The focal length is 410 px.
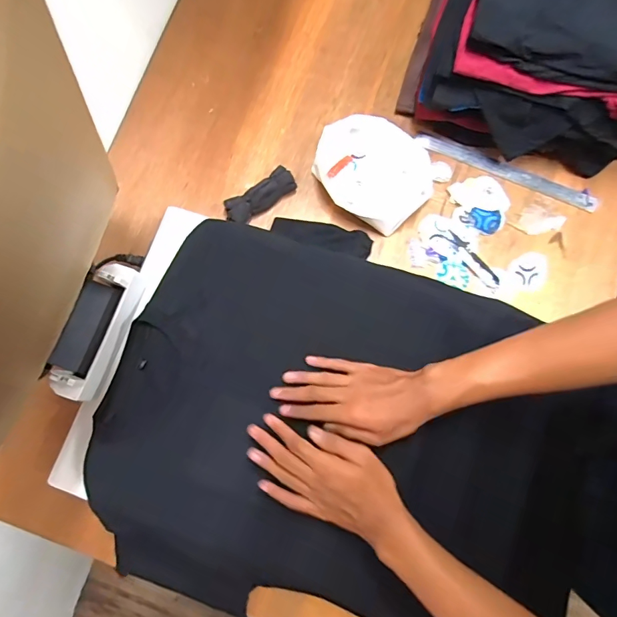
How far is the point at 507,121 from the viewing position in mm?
651

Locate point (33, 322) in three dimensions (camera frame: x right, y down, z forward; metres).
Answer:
(-0.334, 0.017, 0.502)

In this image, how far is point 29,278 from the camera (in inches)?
19.01

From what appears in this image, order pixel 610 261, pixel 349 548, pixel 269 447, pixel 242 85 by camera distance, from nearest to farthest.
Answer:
1. pixel 269 447
2. pixel 349 548
3. pixel 610 261
4. pixel 242 85

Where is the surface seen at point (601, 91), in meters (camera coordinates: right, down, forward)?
(0.418, -0.309, 0.589)

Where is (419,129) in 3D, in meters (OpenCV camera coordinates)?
(0.197, -0.319, 0.734)

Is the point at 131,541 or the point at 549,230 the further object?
the point at 549,230

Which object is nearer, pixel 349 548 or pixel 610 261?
pixel 349 548

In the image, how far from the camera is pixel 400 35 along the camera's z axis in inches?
30.44

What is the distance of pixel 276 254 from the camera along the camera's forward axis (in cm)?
59.4

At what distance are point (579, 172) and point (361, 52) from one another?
44.5cm

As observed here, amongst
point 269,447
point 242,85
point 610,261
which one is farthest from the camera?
point 242,85

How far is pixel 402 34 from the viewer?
0.774m

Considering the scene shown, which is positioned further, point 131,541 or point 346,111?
point 346,111

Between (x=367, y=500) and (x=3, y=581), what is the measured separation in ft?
4.693

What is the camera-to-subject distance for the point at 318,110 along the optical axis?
0.738 metres

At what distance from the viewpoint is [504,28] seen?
55.8 cm

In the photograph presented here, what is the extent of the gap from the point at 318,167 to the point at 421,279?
0.270 m

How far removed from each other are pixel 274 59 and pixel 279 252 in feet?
1.366

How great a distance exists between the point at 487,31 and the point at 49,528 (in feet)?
3.085

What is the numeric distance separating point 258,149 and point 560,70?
472mm

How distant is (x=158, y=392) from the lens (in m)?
0.527

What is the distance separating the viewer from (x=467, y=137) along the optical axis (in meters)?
0.719
